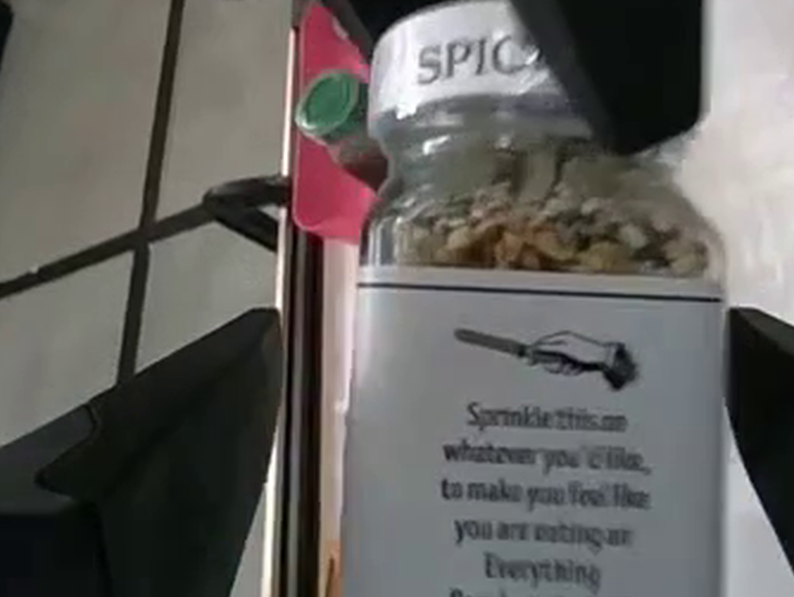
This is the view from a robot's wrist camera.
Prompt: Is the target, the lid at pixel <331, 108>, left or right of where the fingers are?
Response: left

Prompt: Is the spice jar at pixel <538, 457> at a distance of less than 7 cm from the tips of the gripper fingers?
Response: yep

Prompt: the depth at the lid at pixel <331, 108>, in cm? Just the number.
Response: 43.4

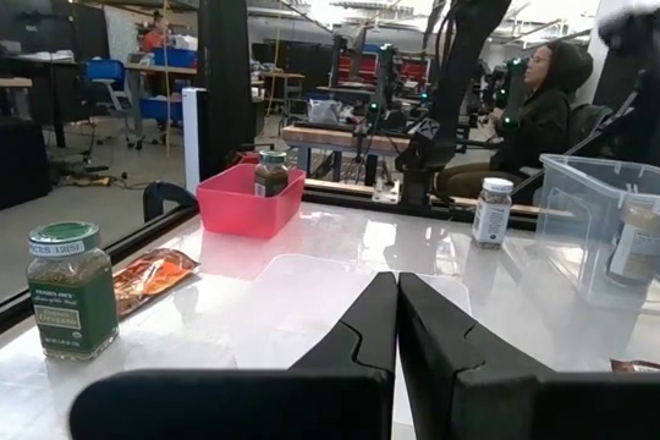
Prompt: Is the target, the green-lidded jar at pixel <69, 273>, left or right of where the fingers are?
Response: left

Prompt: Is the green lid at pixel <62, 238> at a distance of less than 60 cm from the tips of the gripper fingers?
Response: yep

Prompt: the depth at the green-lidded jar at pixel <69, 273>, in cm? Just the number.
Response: 29.7

